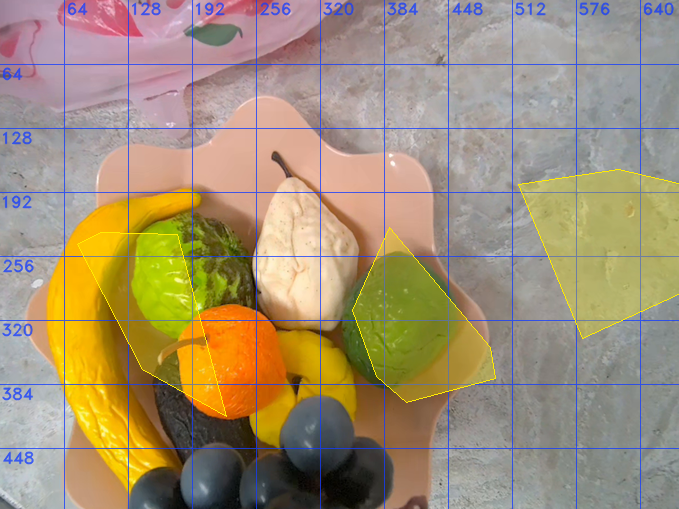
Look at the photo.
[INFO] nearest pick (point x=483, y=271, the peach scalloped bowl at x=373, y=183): peach scalloped bowl at x=373, y=183
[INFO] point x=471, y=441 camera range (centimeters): 25.8
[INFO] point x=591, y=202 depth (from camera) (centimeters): 30.7
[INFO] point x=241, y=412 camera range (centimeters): 17.6
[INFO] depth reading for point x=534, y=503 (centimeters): 24.9
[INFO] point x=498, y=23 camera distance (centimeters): 34.3
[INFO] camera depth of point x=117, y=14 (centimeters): 23.6
